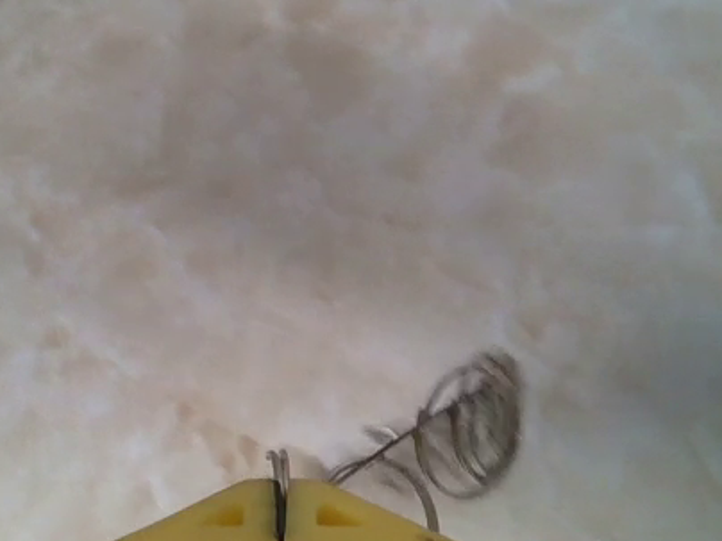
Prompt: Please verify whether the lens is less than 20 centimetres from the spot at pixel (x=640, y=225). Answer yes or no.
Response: No.

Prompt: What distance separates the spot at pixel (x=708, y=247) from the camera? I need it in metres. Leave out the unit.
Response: 0.257

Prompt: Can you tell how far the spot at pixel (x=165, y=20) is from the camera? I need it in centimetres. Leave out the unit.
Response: 46.3

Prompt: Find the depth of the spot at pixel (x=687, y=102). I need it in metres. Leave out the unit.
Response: 0.291

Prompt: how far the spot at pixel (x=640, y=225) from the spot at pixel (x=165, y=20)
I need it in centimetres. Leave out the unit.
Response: 34.1

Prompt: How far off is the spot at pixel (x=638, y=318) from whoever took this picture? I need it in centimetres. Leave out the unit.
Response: 25.2

